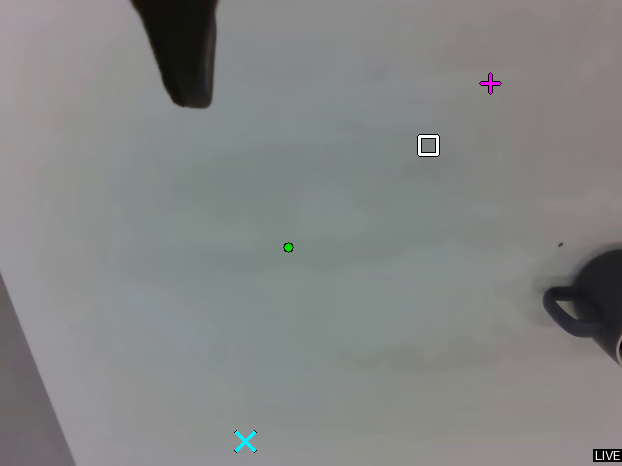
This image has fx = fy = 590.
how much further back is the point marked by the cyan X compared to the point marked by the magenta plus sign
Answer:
About 19.4 centimeters.
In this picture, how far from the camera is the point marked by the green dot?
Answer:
About 54.7 centimeters.
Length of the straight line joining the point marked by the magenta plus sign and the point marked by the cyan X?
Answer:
About 46.1 centimeters.
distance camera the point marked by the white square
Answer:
About 50.0 centimeters.
